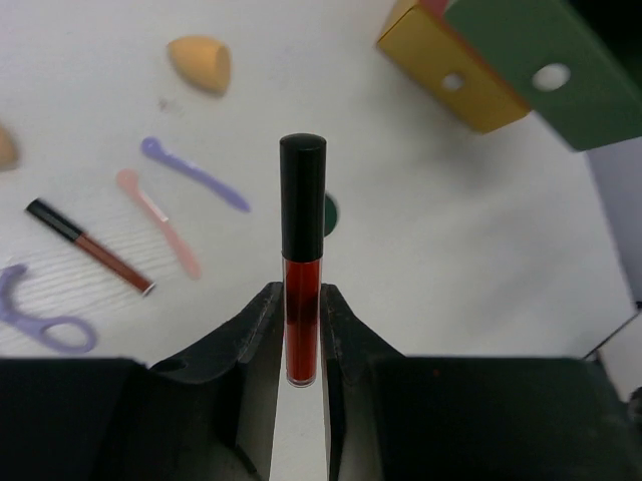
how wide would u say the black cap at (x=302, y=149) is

1.2 cm

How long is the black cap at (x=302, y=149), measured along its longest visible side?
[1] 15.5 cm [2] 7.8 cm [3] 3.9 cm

3

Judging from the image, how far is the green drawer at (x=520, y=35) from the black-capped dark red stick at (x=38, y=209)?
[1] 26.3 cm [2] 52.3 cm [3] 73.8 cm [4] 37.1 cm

4

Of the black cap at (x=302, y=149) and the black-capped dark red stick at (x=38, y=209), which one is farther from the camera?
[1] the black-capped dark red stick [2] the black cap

1

